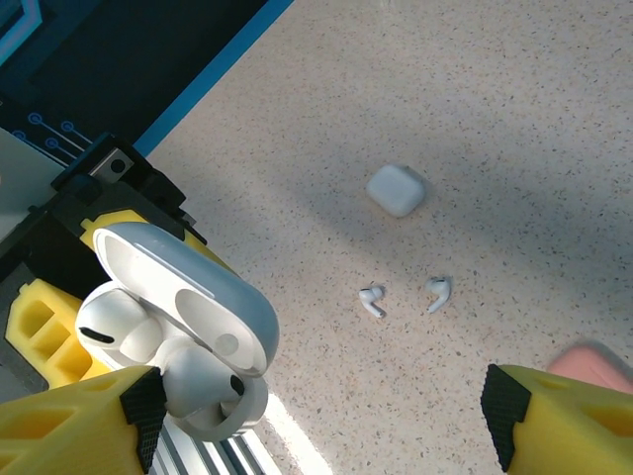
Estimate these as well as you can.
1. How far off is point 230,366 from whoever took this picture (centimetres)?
10
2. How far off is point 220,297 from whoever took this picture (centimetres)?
9
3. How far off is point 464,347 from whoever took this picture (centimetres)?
33
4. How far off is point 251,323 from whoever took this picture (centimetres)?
9
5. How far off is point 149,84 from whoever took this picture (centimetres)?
66
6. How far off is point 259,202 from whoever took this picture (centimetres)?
50
